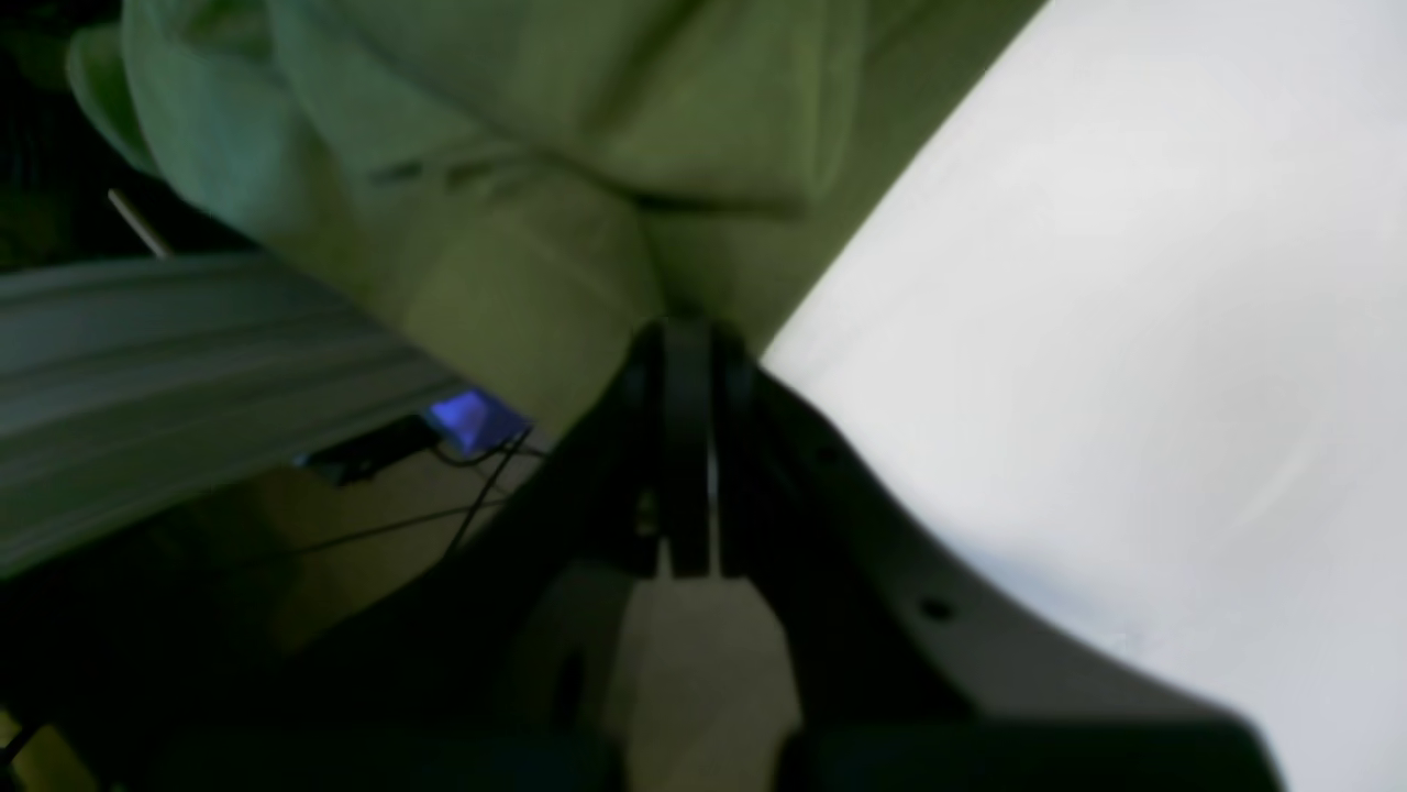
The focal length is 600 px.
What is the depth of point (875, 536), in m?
0.067
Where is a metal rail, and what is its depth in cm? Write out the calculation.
Location: (165, 330)
Edges: (145, 259), (234, 481)
Size in the image = sqrt((234 - 145)^2 + (481 - 259)^2) = 239 px
True size: about 7.5 cm
Depth = focal length * true size / size in the image = 600 * 7.5 / 239 = 18.8 cm
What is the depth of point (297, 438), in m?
0.217
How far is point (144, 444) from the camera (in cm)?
16.9
